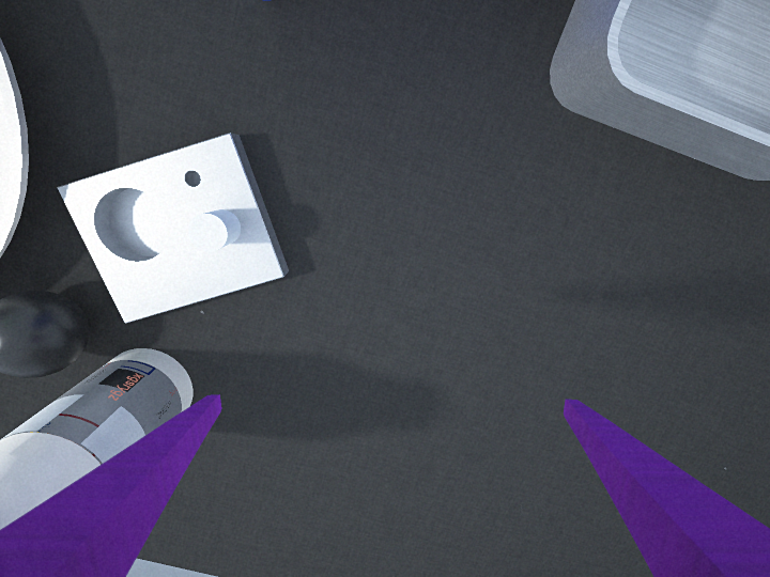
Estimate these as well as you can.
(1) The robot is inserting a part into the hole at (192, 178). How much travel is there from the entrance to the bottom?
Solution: 0.9 cm
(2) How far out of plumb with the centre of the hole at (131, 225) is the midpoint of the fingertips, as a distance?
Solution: 12.6 cm
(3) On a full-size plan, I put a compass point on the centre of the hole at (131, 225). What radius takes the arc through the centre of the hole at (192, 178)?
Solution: 3.8 cm
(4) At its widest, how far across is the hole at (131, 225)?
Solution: 3.6 cm
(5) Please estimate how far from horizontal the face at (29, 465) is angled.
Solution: 65 deg
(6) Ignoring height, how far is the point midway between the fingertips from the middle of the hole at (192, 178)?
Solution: 10.7 cm
